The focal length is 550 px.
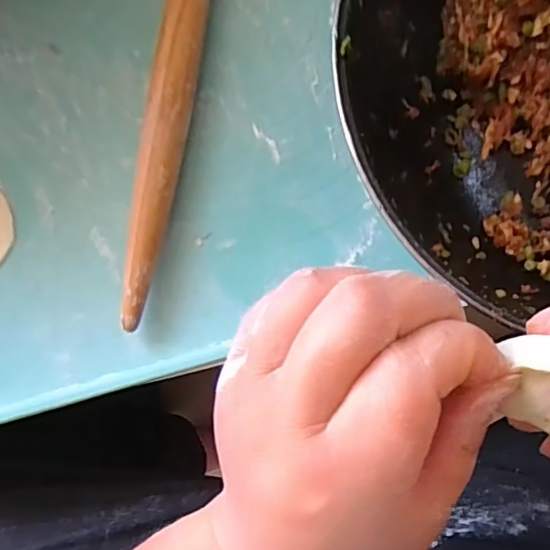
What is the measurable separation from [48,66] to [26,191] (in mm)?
84

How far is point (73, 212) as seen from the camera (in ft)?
1.387

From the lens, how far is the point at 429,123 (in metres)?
0.393

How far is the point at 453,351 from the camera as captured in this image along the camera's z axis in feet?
0.413

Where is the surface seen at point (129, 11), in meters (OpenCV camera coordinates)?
(-0.082, -0.160, 0.449)

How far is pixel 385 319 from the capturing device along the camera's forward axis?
12.9 cm

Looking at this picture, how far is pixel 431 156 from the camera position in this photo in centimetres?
38.8

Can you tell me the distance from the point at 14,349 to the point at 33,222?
8.5cm

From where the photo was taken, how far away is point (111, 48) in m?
0.446

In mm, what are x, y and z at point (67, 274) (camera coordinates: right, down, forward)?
(-127, 9, 414)

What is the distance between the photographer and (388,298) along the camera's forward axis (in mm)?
130

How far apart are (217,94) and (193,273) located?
0.403ft

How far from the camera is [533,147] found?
38.4cm

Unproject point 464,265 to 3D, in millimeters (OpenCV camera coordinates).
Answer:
(125, -5, 347)

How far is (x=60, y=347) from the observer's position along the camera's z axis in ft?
1.306

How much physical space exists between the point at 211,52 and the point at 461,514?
0.343 m
